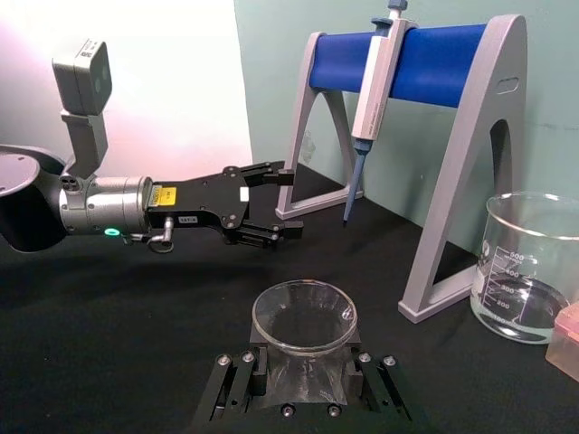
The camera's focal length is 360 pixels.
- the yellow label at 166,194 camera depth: 34.6 centimeters
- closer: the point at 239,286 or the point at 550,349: the point at 550,349
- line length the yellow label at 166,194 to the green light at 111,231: 6.1 centimeters
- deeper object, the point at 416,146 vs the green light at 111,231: the point at 416,146
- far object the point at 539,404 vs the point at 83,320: the point at 83,320
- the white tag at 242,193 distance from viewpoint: 35.4 centimeters
